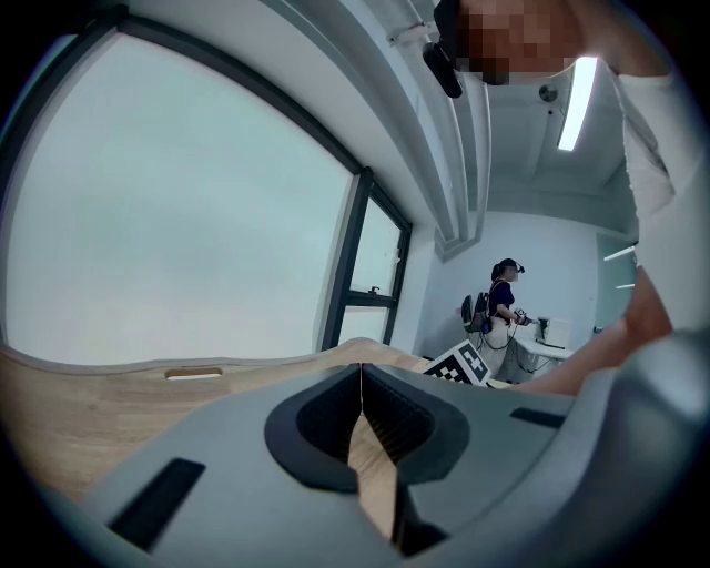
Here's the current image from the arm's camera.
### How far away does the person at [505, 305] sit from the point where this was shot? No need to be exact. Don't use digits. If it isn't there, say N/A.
one thousand four hundred forty-four millimetres

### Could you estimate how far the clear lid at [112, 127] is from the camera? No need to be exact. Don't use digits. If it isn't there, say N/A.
N/A

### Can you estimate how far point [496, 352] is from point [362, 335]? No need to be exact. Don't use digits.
one thousand four hundred twenty-five millimetres

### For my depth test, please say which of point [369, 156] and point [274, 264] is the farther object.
point [369, 156]

